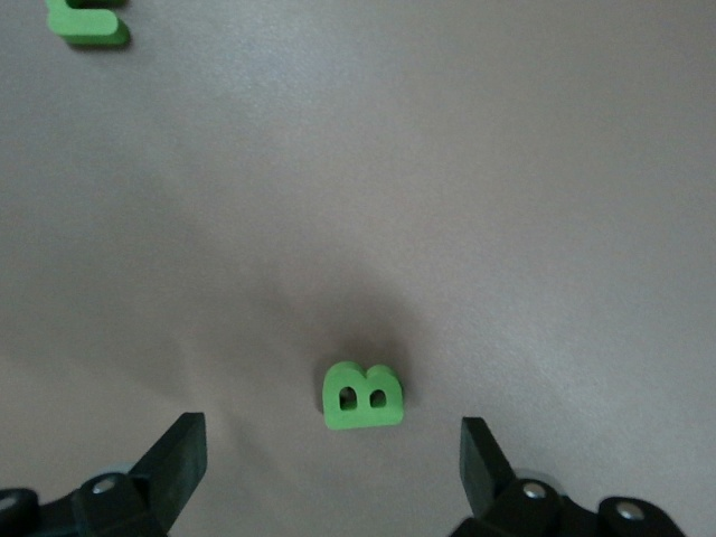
Q: in gripper-cam coordinates, is the small green letter near (x=359, y=397) an up move or a down move?
A: up
